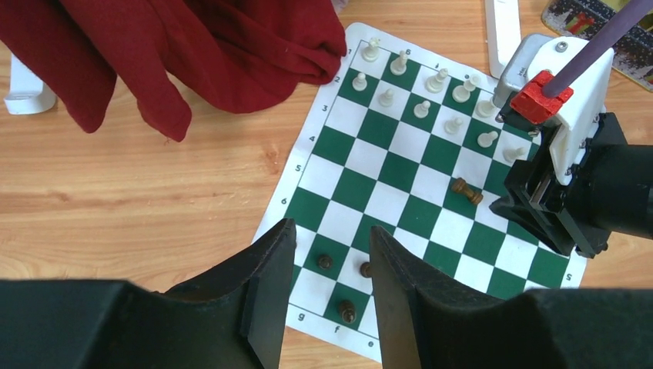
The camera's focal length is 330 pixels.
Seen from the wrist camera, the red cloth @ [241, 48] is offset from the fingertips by 10.1 cm to the left.
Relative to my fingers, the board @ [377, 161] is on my right.
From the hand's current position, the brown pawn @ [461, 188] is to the right.
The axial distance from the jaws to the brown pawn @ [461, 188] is 14.2 cm.
